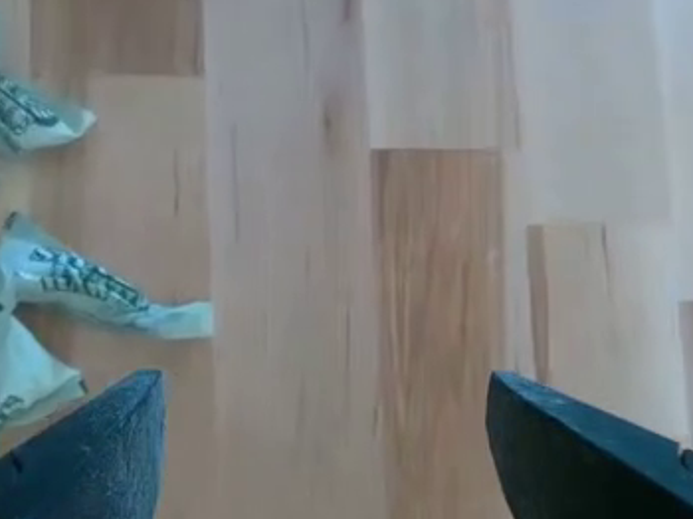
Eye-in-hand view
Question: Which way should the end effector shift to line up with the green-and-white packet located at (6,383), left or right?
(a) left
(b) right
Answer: (a)

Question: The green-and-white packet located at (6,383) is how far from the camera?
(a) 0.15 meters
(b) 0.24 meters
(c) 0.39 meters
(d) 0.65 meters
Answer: (a)

